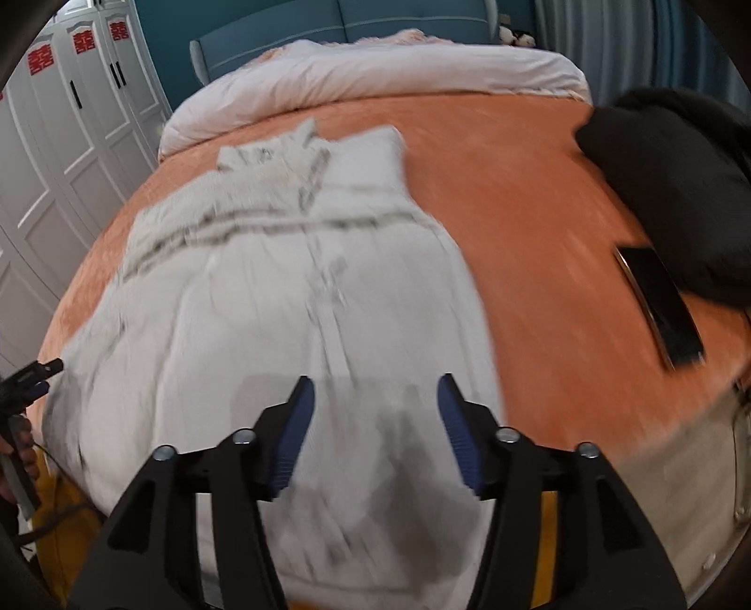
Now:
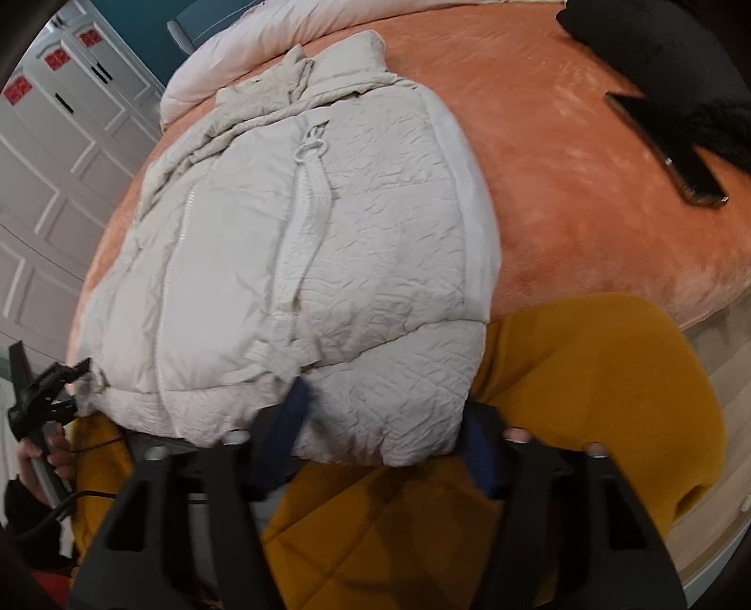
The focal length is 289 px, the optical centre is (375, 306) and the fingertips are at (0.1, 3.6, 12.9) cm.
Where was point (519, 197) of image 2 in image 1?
[524, 390]
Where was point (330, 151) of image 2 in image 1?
[348, 315]
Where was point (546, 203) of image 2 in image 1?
[546, 395]
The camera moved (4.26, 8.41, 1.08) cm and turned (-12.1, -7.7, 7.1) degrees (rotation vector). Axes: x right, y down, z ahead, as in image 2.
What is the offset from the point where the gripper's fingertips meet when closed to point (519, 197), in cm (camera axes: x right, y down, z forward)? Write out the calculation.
Match in image 1: (524, 390)
Lens distortion: too large to triangulate
Depth by eye ~ 17.2 cm
Right of the camera ~ 10.0 cm
Down from the camera ~ -7.6 cm
From the fingertips = (right, down, depth) - fingertips = (10.0, -7.6, 17.2) - (0.1, 3.6, 12.9) = (9.9, -11.2, 4.3) cm
Is that point where the fingertips would close? no
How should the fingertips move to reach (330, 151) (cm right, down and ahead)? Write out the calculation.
Match in image 1: (348, 315)
Lens distortion: too large to triangulate
Depth by eye ~ 19.9 cm
Right of the camera ~ -3.5 cm
Down from the camera ~ -12.0 cm
From the fingertips = (right, down, depth) - fingertips = (-3.5, -12.0, 19.9) - (0.1, 3.6, 12.9) = (-3.6, -15.6, 7.0) cm
Is that point where the fingertips would close? no
